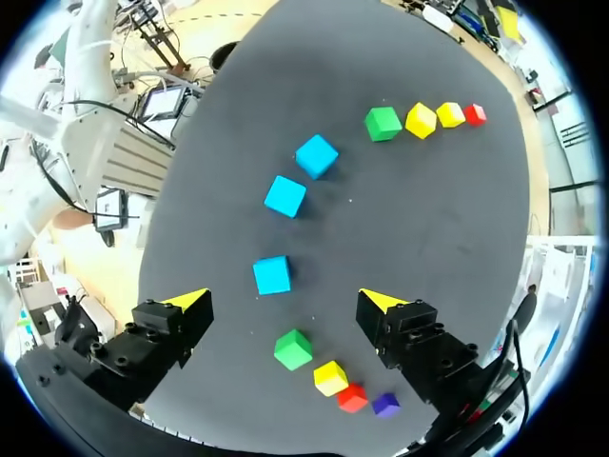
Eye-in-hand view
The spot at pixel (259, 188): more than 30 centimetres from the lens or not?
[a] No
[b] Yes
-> a
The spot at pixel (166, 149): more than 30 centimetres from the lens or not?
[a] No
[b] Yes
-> b
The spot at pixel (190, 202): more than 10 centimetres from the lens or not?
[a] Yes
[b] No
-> a
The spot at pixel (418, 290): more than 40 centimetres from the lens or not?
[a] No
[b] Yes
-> a
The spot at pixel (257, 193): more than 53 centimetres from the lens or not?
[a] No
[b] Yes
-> a
